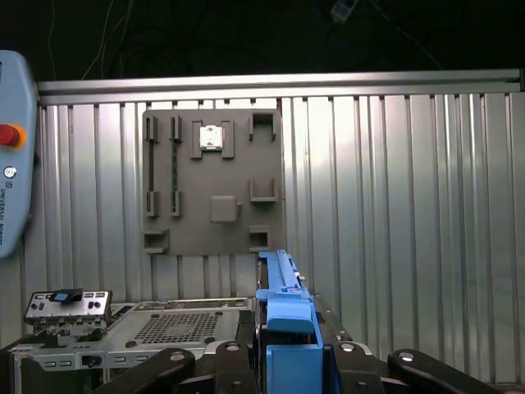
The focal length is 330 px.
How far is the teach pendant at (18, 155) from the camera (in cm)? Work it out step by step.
Physical span ≈ 26.6 cm
Endpoints: (18, 53), (18, 240)
Span in the image = 240 - 53 = 187 px
Depth = focal length · physical span / span in the image = 330 · 26.6 / 187 = 46.9 cm
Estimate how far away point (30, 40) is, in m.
1.328
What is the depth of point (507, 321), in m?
0.502
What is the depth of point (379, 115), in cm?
50.1
